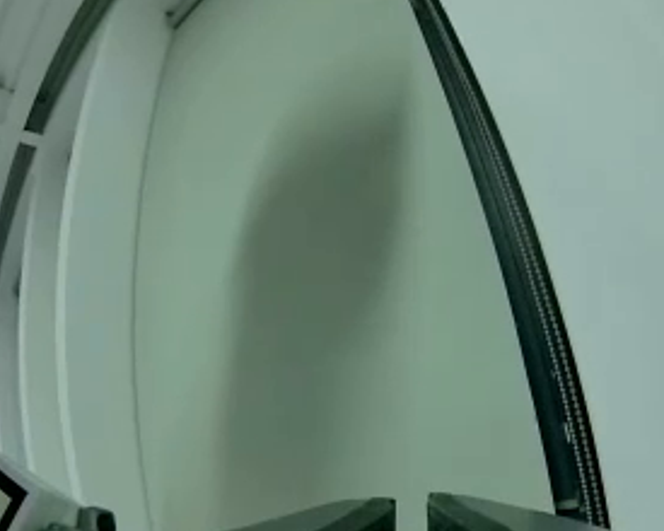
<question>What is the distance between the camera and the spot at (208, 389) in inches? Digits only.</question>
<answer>20.1</answer>
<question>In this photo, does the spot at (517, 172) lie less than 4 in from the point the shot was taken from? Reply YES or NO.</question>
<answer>NO</answer>
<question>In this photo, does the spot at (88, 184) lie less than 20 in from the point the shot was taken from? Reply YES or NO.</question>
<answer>NO</answer>
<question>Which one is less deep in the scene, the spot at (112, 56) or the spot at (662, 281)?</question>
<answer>spot at (662, 281)</answer>
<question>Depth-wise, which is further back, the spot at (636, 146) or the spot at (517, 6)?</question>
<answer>spot at (517, 6)</answer>
